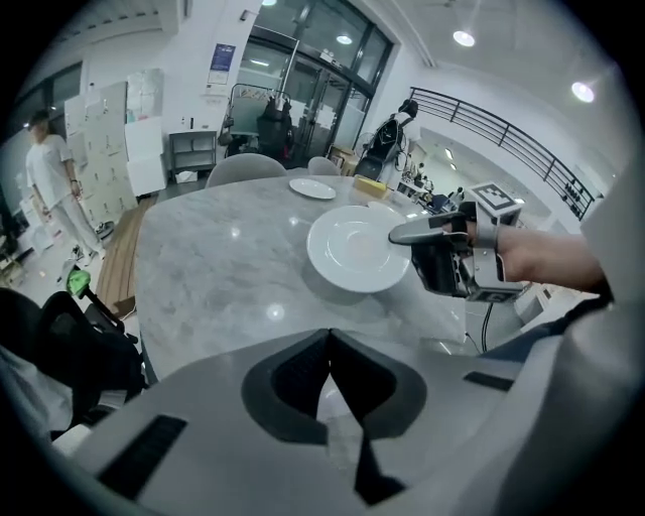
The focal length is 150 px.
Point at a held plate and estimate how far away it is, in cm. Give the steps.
Pixel: (358, 247)
Endpoints: (308, 257), (391, 244)
Span in pixels = √((391 - 308)² + (257 - 244)²) = 84 px
Actual span ≈ 12.3 cm
Distance = focal length · actual span / span in pixels = 150 · 12.3 / 84 = 22.0 cm
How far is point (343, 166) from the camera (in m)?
3.428
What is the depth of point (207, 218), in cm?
24.5
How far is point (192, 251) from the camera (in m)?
0.187
